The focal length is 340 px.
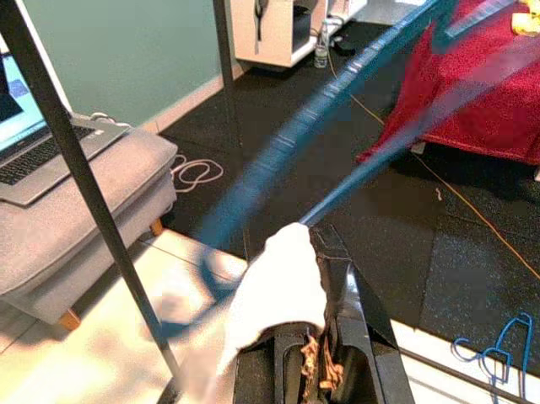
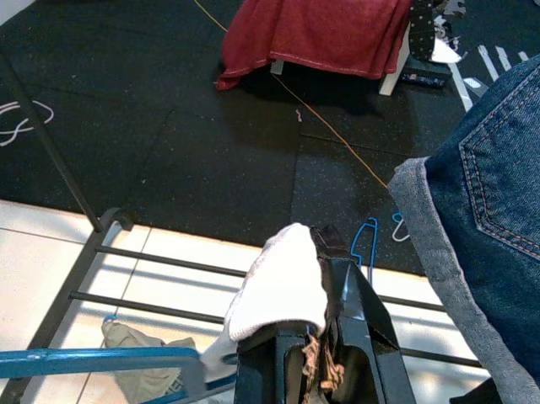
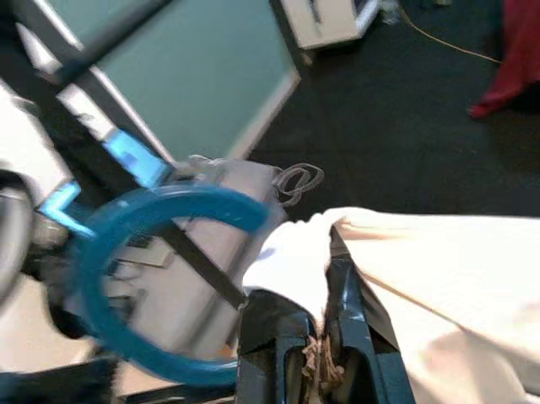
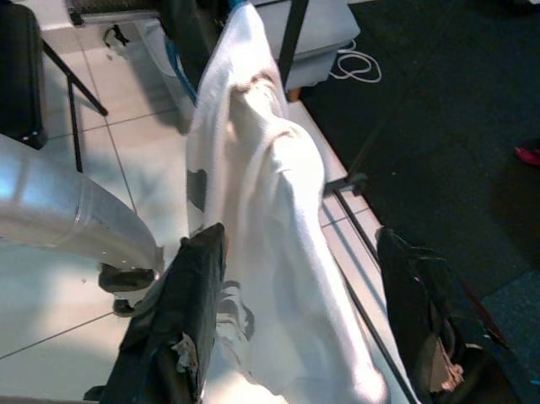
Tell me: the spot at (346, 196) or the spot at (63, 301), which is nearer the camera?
the spot at (63, 301)

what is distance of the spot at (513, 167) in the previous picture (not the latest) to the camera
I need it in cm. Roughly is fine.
98cm

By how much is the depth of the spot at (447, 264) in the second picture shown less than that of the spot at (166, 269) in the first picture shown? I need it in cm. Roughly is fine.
81cm

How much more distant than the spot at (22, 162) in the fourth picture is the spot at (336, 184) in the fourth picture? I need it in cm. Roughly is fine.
57cm

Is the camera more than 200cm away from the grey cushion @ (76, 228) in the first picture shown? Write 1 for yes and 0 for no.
0

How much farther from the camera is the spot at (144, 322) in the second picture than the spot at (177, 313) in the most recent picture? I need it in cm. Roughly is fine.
72cm

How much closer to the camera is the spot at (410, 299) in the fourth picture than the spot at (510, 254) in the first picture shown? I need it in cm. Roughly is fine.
98cm

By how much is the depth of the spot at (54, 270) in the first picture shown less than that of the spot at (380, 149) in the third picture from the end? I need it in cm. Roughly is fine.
51cm

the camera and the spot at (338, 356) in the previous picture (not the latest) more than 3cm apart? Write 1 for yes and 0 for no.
1

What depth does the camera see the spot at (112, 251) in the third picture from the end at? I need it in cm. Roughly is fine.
78cm

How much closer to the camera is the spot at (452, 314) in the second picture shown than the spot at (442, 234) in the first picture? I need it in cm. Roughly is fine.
86cm

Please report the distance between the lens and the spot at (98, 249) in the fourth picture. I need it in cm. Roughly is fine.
44cm

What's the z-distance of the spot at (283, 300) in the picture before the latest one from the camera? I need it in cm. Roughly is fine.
7cm

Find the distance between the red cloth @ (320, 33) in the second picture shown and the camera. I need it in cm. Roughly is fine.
106cm

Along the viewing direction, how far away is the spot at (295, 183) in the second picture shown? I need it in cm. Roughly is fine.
107cm

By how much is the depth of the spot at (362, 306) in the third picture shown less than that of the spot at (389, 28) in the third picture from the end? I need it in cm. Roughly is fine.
95cm

